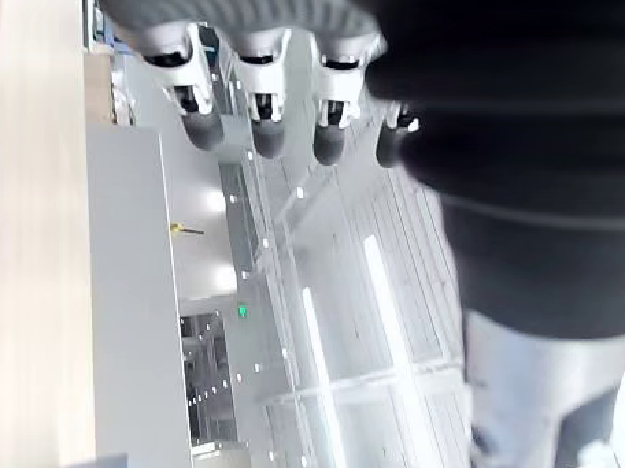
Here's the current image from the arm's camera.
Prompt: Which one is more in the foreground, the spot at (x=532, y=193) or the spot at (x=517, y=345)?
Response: the spot at (x=532, y=193)

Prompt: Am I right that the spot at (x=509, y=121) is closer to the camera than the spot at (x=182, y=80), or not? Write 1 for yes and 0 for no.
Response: 1

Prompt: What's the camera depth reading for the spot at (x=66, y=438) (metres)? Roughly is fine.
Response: approx. 0.20m

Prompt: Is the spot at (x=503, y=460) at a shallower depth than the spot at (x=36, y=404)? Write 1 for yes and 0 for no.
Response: 1

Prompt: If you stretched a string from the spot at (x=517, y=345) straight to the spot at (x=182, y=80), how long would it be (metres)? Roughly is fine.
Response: approx. 0.14m

